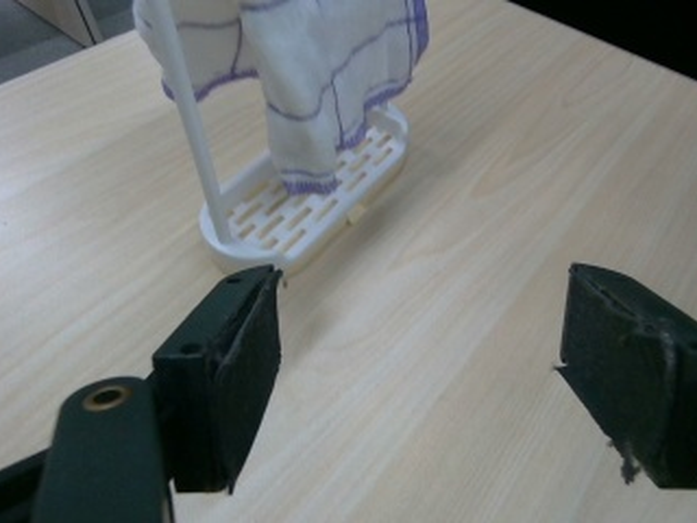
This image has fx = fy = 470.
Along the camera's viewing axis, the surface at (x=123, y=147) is 14 inches out.
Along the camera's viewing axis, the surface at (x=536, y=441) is 9 inches out.
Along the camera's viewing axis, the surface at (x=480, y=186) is 13 inches out.
